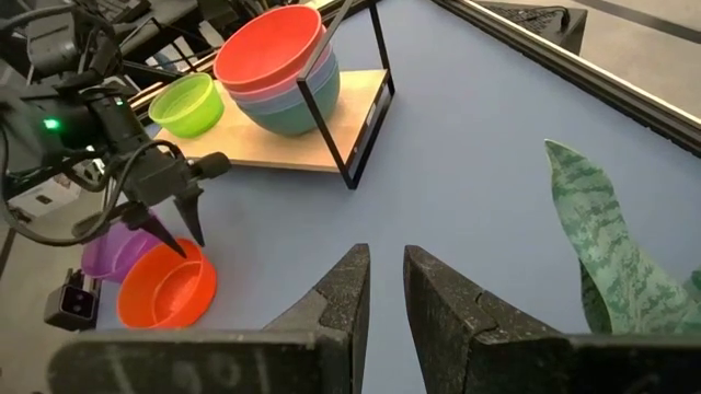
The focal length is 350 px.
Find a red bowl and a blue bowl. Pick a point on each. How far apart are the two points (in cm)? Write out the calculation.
Red bowl: at (264, 54), depth ≈ 47.5 cm
Blue bowl: at (288, 122), depth ≈ 44.6 cm
Gap in the image plane ≈ 10.6 cm
Depth gap = 47.5 − 44.6 = 2.9 cm
Straight-line distance = √(gap in the image plane² + depth gap²) = √(10.6² + 2.9²) = 11.0 cm
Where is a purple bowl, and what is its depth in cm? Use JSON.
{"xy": [113, 252], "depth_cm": 53.9}
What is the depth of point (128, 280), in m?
0.450
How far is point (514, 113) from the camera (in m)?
0.463
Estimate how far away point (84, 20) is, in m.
0.377
